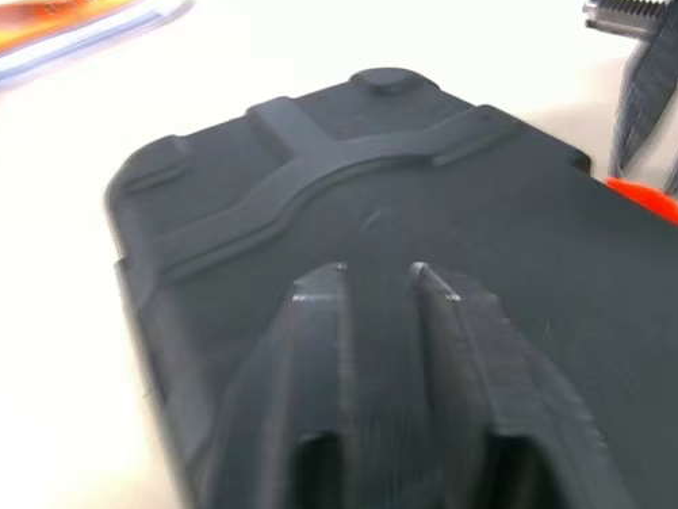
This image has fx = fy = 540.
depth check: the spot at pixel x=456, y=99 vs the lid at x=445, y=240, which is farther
The spot at pixel x=456, y=99.
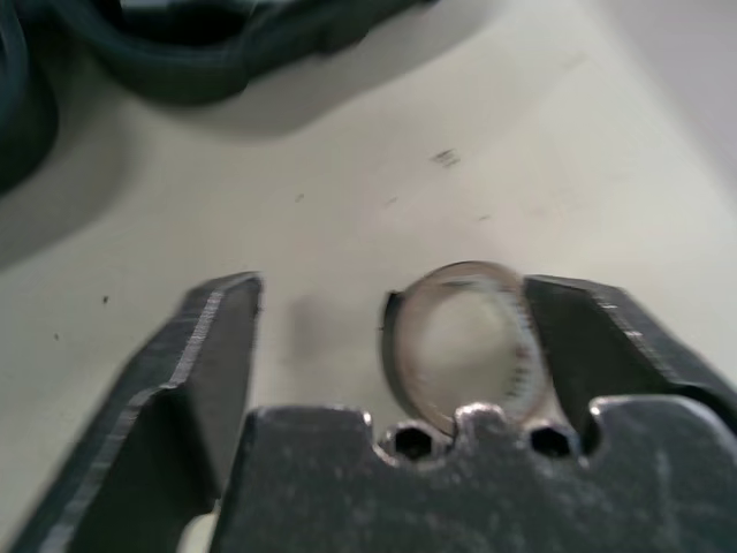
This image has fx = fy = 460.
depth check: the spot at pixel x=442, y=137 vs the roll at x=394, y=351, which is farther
The spot at pixel x=442, y=137.
